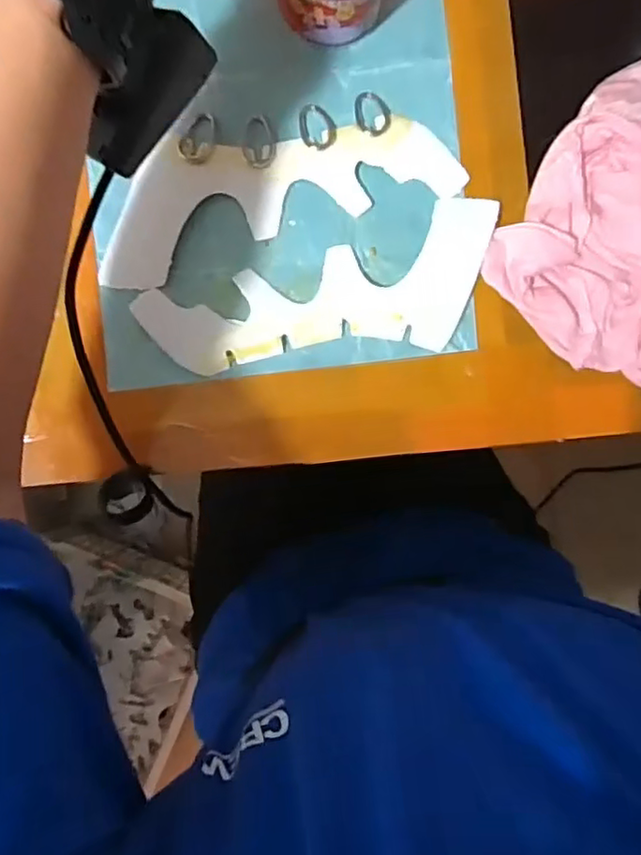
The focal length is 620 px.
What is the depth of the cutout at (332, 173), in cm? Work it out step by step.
Edge pixels: (99, 282), (465, 168)
Physical span ~ 22.6 cm
Span in pixels = sqrt((465 - 99)**2 + (282 - 168)**2) = 383 px
Depth = focal length * physical span / span in pixels = 620 * 22.6 / 383 = 36.6 cm
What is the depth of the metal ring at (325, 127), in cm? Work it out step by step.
Edge pixels: (317, 105), (317, 150)
Physical span ~ 2.7 cm
Span in pixels = 150 - 105 = 45 px
Depth = focal length * physical span / span in pixels = 620 * 2.7 / 45 = 37.2 cm
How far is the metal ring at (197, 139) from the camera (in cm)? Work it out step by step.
Edge pixels: (201, 113), (201, 164)
Physical span ~ 3.0 cm
Span in pixels = 164 - 113 = 51 px
Depth = focal length * physical span / span in pixels = 620 * 3.0 / 51 = 36.5 cm
